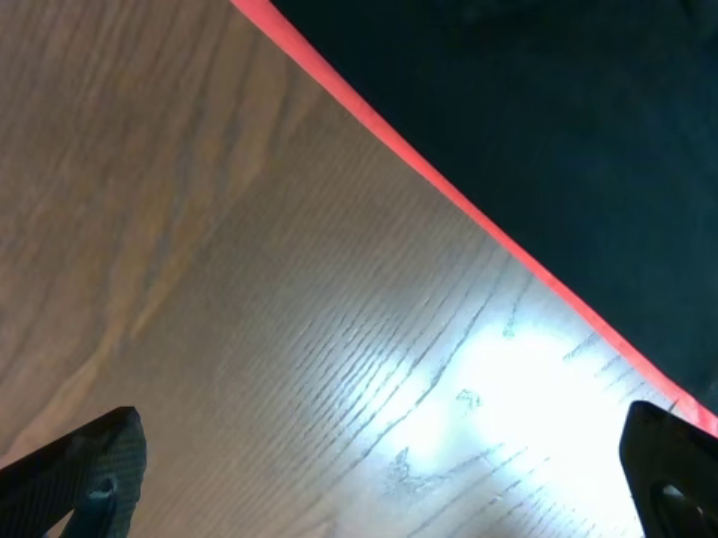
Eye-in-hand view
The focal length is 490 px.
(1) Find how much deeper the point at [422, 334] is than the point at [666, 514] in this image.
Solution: 21.7 cm.
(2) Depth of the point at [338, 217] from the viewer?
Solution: 27.9 cm.
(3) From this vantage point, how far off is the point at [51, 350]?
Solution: 30.6 cm.
